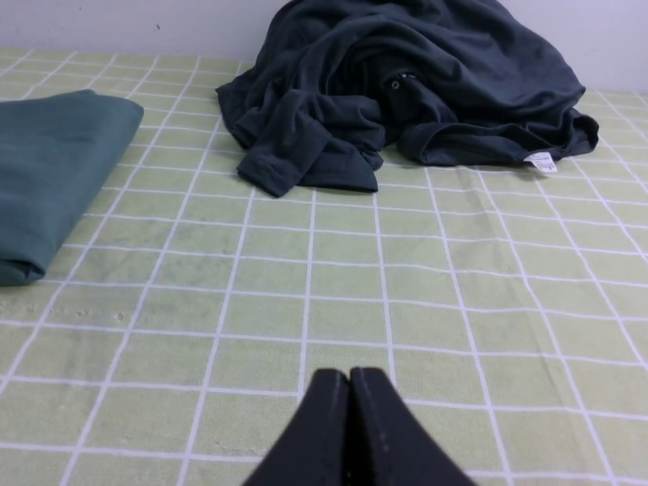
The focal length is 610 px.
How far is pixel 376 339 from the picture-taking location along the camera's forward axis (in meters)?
0.35

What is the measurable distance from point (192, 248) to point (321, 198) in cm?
11.7

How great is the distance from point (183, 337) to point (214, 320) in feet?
0.07

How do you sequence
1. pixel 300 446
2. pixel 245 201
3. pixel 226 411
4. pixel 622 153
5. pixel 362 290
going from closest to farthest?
pixel 300 446, pixel 226 411, pixel 362 290, pixel 245 201, pixel 622 153

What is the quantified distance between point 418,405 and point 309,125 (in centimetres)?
24.2

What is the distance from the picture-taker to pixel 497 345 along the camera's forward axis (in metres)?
0.35

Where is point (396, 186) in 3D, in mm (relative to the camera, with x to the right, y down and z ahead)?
(60, -47, 509)

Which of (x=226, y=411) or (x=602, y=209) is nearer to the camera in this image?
(x=226, y=411)

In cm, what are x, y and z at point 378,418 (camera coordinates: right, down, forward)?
(0.8, 2.7, 9.2)

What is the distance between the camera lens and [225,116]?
1.856 ft

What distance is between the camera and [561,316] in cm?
37.6

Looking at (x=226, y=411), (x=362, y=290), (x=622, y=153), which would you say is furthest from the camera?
(x=622, y=153)

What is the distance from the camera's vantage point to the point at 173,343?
1.115ft

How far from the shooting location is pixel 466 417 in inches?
12.09

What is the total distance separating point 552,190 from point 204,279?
11.87 inches

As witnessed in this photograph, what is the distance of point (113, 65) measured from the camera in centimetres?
67.8

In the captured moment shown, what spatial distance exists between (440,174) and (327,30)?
0.502 feet

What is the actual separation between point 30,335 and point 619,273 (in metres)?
0.37

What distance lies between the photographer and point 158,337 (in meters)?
0.34

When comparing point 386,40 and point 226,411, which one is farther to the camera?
point 386,40

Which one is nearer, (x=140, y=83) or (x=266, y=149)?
(x=266, y=149)

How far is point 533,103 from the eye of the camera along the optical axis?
1.655 feet

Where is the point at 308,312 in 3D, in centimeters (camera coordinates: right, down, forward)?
(-1.0, 4.2, 36.8)
